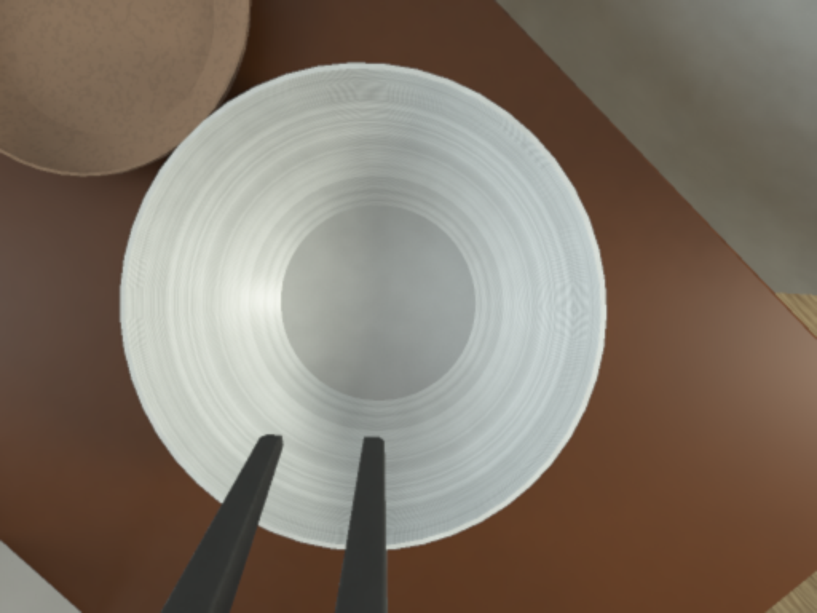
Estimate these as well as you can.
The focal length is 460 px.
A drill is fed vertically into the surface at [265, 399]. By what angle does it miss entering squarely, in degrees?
51

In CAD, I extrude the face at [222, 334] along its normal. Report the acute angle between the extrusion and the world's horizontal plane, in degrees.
38

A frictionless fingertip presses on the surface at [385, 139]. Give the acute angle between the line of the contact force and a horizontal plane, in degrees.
35

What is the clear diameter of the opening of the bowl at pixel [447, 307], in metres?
0.16

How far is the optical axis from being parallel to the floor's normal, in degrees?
5

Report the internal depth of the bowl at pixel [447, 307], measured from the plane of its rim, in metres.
0.06

